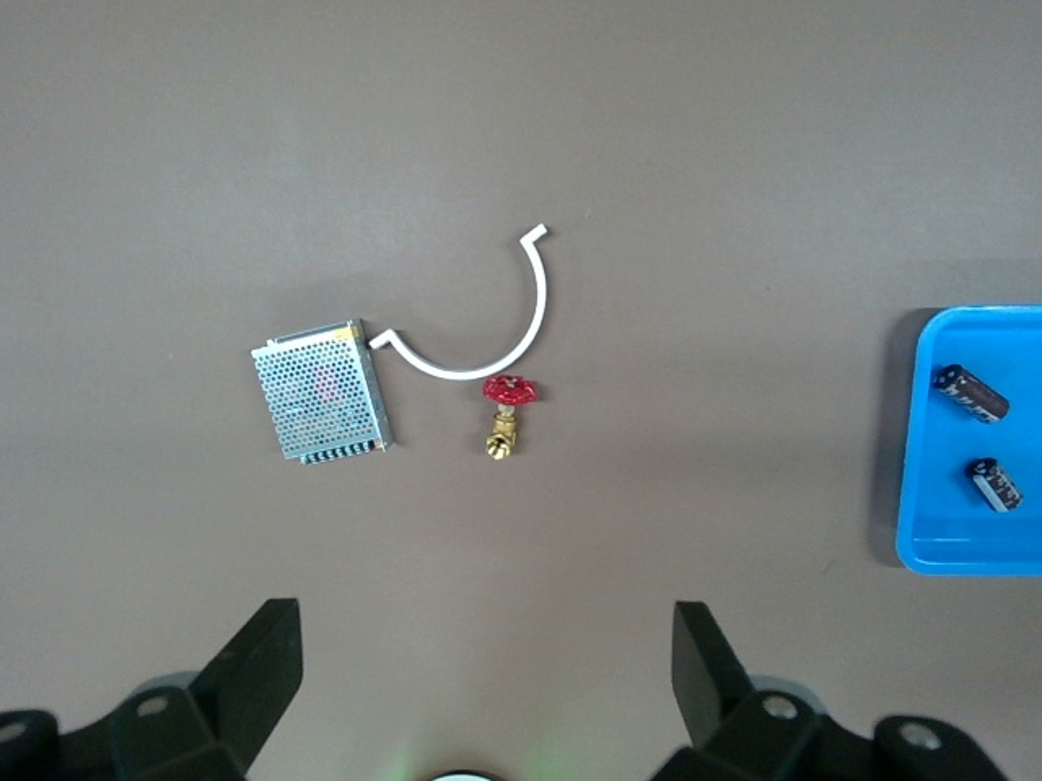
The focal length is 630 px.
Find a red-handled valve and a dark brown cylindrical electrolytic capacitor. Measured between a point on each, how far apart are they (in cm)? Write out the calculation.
Red-handled valve: pixel (512, 391), depth ≈ 58.8 cm
Dark brown cylindrical electrolytic capacitor: pixel (953, 381), depth ≈ 58.8 cm
Gap in the image plane ≈ 41.5 cm
Depth gap = 58.8 - 58.8 = 0.0 cm
Straight-line distance = sqrt(gap in the image plane^2 + depth gap^2) = sqrt(41.5^2 + 0.0^2) = 41.5 cm
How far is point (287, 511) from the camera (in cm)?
65.8
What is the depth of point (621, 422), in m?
0.629
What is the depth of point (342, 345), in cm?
58.6
